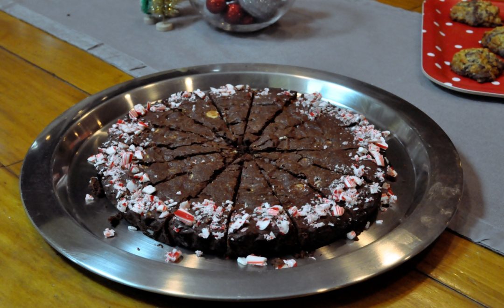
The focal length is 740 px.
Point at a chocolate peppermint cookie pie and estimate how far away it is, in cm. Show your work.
Pixel: (244, 170)
Endpoints: (88, 160), (395, 175)
Size in pixels = √((395 − 88)² + (175 − 160)²) = 307 px
True size ≈ 25.1 cm
Depth = focal length × true size / size in pixels = 740 × 25.1 / 307 = 60.5 cm
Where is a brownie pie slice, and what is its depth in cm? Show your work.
Pixel: (259, 219)
Endpoints: (247, 161), (266, 254)
Size in pixels = √((266 − 247)² + (254 − 161)²) = 95 px
True size ≈ 7.0 cm
Depth = focal length × true size / size in pixels = 740 × 7.0 / 95 = 54.5 cm
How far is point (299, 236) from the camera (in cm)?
54.5
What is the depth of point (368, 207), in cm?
56.7
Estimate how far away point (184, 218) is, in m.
0.55
